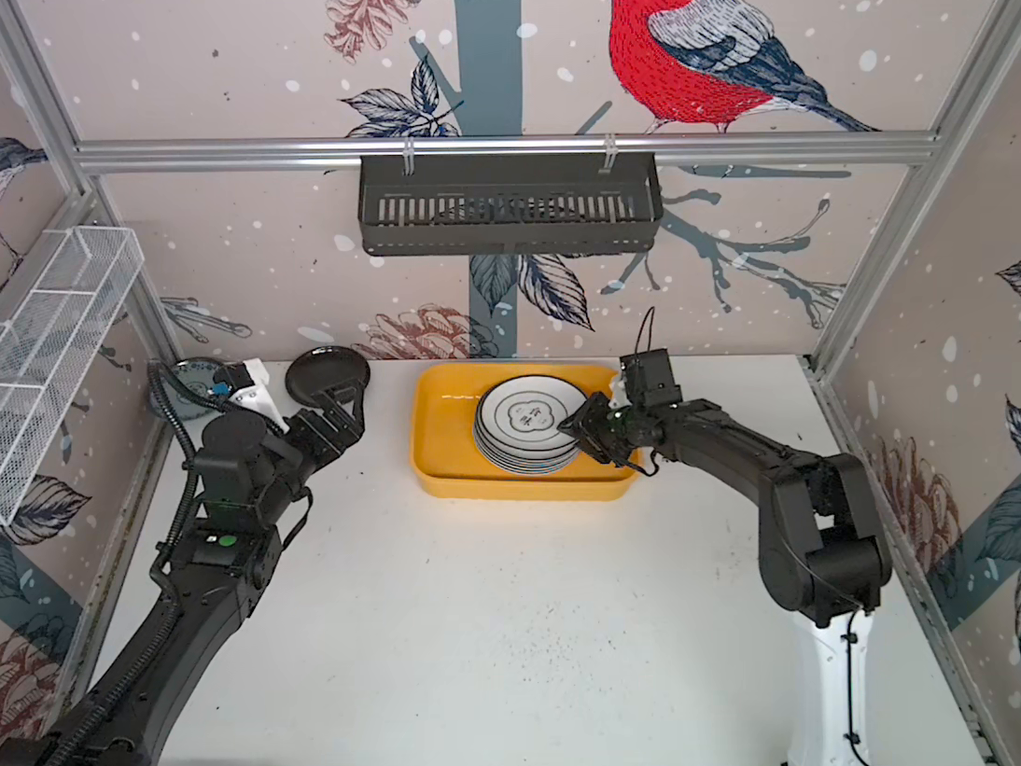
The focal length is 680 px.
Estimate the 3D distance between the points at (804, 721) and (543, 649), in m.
0.33
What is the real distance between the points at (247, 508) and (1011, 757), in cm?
97.6
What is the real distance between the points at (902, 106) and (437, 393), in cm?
77.4
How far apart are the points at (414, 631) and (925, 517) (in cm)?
76.1
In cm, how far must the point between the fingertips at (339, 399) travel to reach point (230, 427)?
20.1
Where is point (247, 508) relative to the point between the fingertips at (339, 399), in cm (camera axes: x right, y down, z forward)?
-4.7, 10.4, -19.3
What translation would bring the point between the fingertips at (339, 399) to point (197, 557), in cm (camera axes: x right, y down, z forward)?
-8.5, 14.6, -21.1
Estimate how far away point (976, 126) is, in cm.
89.8
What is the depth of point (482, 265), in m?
1.12
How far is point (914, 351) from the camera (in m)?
1.00
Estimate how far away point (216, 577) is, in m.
0.57
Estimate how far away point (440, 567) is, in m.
0.97
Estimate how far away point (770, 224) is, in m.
1.07
